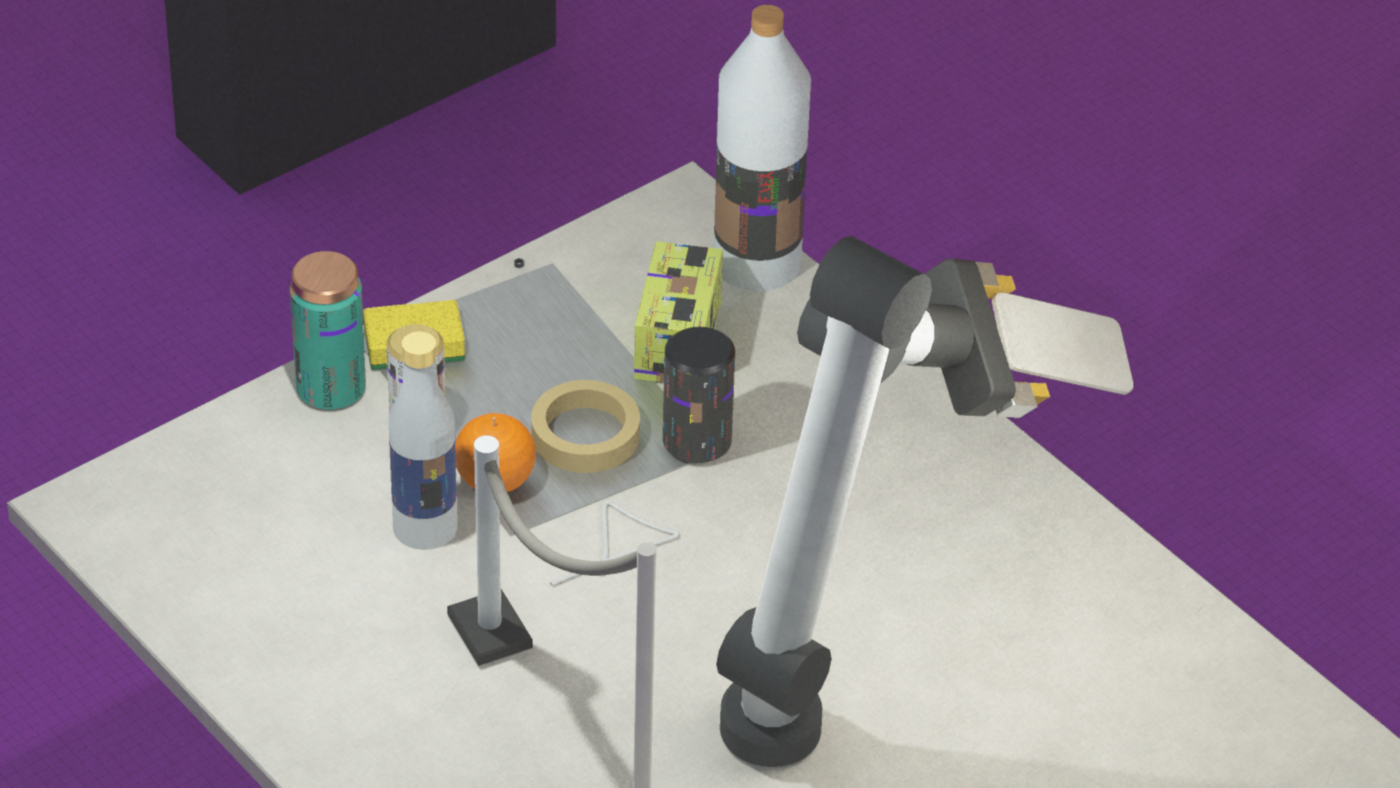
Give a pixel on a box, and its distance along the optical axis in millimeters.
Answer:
[675,301], 3877 millimeters

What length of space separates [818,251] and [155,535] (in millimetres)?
1773

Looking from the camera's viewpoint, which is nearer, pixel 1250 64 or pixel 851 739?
pixel 851 739

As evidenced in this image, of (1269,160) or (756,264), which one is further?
(1269,160)

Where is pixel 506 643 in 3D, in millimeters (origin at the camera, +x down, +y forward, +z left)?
(224, 3624, 174)

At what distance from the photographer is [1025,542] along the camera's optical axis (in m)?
3.754

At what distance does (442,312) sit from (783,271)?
34.3cm

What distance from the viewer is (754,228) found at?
394.6 centimetres

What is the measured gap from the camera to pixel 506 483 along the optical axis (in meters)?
3.746

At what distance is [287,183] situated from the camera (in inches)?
213.64

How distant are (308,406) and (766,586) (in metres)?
0.610

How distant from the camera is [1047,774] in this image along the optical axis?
354.5 centimetres

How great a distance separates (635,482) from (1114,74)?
202.0 centimetres

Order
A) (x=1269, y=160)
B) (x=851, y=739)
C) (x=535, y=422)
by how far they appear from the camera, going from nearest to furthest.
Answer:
1. (x=851, y=739)
2. (x=535, y=422)
3. (x=1269, y=160)

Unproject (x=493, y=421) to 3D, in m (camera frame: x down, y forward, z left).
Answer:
(0.025, 3.740, 0.191)

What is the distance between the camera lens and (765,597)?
3466 mm

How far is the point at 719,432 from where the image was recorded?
379.4 centimetres

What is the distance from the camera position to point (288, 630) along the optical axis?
3651mm
